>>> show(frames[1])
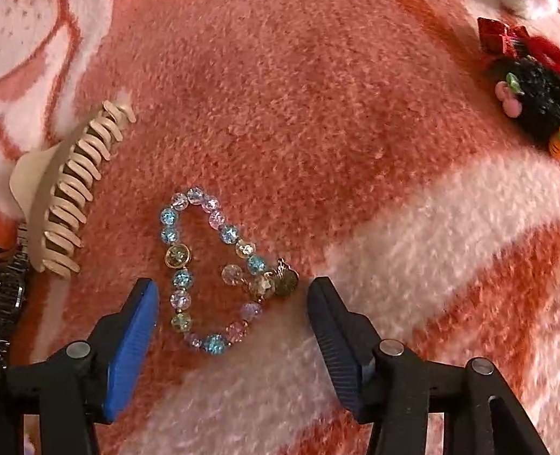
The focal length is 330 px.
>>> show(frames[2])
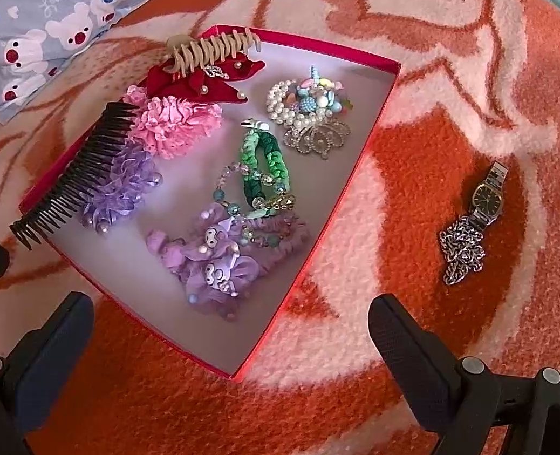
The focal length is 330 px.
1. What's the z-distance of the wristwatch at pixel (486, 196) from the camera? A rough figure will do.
9 in, roughly.
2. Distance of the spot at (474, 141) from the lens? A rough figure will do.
11 in, roughly.
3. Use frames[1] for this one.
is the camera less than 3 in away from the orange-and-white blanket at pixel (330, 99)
No
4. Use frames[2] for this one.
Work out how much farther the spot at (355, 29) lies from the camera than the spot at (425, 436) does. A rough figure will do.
Just about 7 in.
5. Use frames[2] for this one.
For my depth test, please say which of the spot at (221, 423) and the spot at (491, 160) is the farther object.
The spot at (491, 160), I'd say.
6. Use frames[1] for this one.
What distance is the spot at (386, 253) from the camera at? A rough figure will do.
It's 5 in away.
